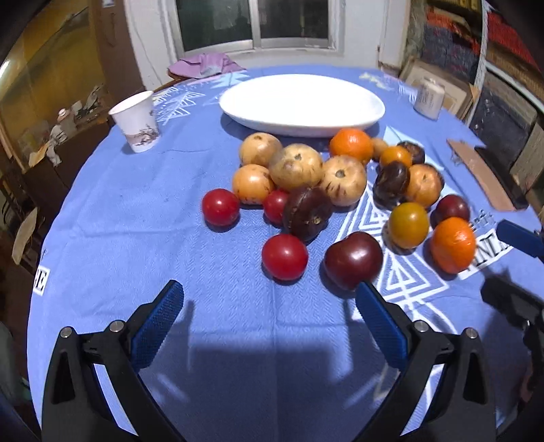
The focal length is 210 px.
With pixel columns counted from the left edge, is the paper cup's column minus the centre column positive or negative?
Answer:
negative
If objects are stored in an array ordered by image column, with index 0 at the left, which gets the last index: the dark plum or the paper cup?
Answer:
the dark plum
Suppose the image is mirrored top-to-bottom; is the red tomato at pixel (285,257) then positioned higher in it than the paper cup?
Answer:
yes
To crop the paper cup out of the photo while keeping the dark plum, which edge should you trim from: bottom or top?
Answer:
top
